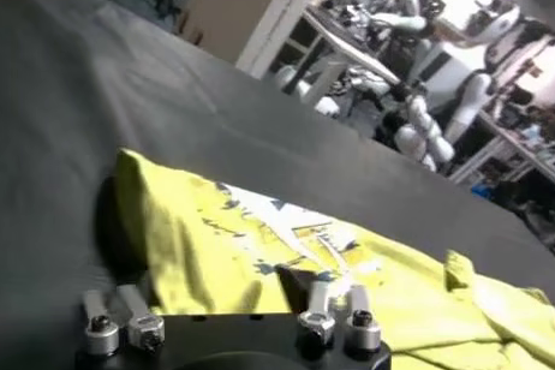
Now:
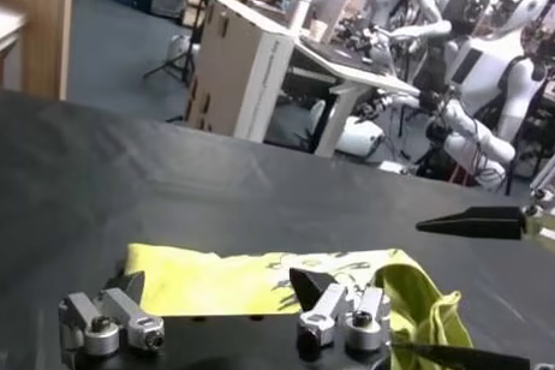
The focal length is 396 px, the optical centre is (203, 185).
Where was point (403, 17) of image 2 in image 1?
[384, 2]
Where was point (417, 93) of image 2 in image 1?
[396, 81]
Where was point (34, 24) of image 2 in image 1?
out of view
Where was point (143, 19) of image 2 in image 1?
out of view
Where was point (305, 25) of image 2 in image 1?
out of view
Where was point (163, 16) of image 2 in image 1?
out of view
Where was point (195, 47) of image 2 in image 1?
out of view
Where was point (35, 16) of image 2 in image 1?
out of view
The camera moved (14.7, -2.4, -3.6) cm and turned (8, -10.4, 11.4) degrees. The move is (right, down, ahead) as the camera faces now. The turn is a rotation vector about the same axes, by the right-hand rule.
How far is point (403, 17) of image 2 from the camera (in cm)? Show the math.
Match in image 1: (384, 2)
Lens distortion: small
Corrected for the turn = (384, 2) rotated by (-8, 10.4, -11.4) degrees = (427, 12)
Parallax in x = 427 - 403 = 24 px
Pixels from centre = 427 - 203 = 224 px
Depth = (focal length * move right - pixels from centre * move ahead) / parallax = (396 * 14.7 - 224 * (-3.6)) / 24 = (5821.2 - (-806.4)) / 24 = 6627.6 / 24 = 276.2 cm
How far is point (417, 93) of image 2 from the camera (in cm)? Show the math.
Match in image 1: (396, 81)
Lens distortion: small
Corrected for the turn = (396, 81) rotated by (-8, 10.4, -11.4) degrees = (463, 85)
Parallax in x = 463 - 417 = 46 px
Pixels from centre = 463 - 203 = 260 px
Depth = (focal length * move right - pixels from centre * move ahead) / parallax = (396 * 14.7 - 260 * (-3.6)) / 46 = (5821.2 - (-936)) / 46 = 6757.2 / 46 = 146.9 cm
